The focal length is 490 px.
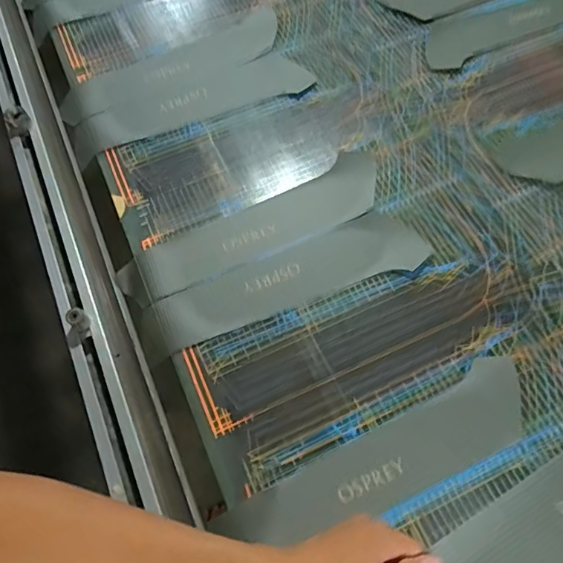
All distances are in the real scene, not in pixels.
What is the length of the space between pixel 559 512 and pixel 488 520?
6.1 centimetres

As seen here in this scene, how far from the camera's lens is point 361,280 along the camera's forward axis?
738mm

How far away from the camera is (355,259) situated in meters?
0.750

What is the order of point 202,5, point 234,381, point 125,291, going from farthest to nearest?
point 202,5, point 125,291, point 234,381

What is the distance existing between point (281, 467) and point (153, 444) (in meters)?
0.171

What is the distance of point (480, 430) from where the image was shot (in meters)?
0.633

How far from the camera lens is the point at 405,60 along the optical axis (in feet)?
3.134

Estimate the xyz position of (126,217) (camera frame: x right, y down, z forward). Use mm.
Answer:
(-252, -103, 797)

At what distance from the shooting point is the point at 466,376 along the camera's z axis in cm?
66.4

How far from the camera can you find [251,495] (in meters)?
0.615

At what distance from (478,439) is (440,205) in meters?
0.368

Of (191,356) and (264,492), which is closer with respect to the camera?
(264,492)

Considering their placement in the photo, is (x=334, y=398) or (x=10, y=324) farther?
(x=10, y=324)

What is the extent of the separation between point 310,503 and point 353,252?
361mm

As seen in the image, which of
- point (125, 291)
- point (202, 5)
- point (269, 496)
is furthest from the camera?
point (202, 5)

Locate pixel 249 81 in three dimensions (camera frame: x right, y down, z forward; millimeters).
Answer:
(-62, -381, 933)

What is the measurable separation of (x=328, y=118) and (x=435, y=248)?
31.6 centimetres

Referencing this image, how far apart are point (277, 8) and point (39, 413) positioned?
1.172 m

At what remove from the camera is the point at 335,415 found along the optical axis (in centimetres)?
65.2

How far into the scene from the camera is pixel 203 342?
0.699 metres

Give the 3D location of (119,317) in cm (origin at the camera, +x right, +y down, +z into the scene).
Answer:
(-24.0, 5.4, 72.7)

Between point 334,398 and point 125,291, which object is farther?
point 125,291

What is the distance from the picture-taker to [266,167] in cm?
83.5
